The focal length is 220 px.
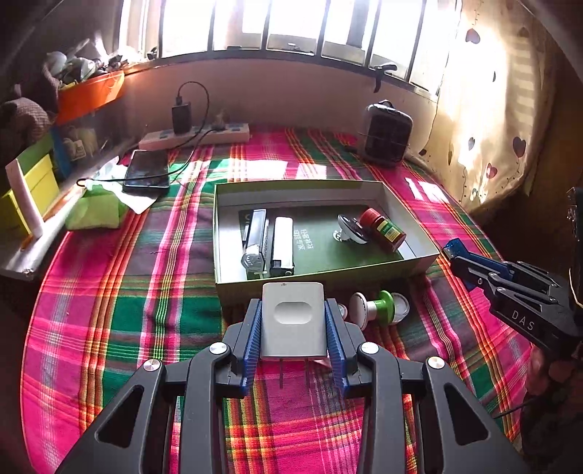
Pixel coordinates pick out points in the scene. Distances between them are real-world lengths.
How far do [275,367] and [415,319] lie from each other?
150 mm

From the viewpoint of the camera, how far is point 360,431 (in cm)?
12.3

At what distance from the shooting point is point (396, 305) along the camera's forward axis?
19.1cm

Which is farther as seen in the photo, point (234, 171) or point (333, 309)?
point (234, 171)

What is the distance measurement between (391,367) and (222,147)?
46.8cm

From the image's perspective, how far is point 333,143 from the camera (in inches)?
20.17

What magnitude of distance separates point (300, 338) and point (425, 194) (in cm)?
44.1

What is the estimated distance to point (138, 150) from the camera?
13.22 inches

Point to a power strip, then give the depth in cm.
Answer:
[195, 137], 40.8 cm

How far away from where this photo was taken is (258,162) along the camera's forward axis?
0.38m

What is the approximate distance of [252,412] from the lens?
130mm

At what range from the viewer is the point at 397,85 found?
0.47m

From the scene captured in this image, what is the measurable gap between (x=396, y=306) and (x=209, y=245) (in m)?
0.20

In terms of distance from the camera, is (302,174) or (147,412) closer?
(147,412)

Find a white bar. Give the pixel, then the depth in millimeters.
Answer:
(282,241), 236 millimeters

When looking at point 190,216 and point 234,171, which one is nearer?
point 190,216

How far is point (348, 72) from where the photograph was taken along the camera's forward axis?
0.45m

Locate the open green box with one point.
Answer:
(321, 278)

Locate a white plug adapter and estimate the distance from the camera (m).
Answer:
(292, 321), 0.105 m

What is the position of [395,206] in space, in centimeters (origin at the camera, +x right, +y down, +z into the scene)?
(14.9, -5.8, 29.2)

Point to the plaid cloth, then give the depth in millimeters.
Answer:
[120,292], 177 millimeters

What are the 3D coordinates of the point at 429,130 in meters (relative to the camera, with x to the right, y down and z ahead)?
(0.456, -0.385, 0.564)
